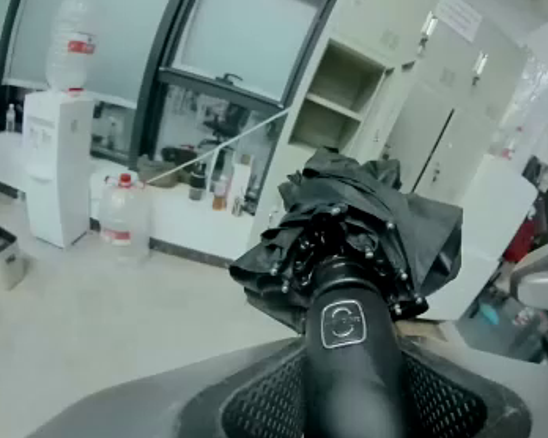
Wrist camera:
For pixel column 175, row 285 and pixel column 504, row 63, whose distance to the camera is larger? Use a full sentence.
Comparing how far pixel column 175, row 285 and pixel column 504, row 63 are from the camera, the farther is pixel column 175, row 285.
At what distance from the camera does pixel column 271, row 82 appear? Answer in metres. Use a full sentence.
The camera is separated from pixel column 271, row 82 by 1.45 m.
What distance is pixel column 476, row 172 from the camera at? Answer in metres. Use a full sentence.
The distance between the lens and pixel column 476, row 172 is 0.84 m.
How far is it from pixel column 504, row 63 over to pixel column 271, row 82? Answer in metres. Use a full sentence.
Pixel column 271, row 82 lies at a distance from pixel column 504, row 63 of about 1.32 m.
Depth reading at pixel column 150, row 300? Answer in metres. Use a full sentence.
The depth at pixel column 150, row 300 is 1.26 m.
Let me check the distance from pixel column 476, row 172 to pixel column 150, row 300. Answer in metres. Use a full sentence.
The real-world distance between pixel column 476, row 172 and pixel column 150, row 300 is approximately 1.79 m.
